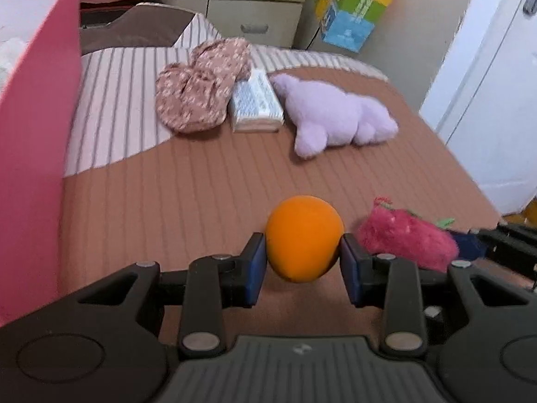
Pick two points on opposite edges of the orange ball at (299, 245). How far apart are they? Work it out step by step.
Physical span ≈ 3.8 cm
Endpoints: (290, 280), (314, 196)
Apparent span = √((314 - 290)² + (280 - 196)²) = 87 px
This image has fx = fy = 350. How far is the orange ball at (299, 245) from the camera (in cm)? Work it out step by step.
Depth = focal length × physical span / apparent span = 350 × 3.8 / 87 = 15.3 cm
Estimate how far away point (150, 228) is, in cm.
19.5
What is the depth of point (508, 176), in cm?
108.7
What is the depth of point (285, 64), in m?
0.404
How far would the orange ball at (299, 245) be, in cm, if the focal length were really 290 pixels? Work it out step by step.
Depth = focal length × physical span / apparent span = 290 × 3.8 / 87 = 12.7 cm
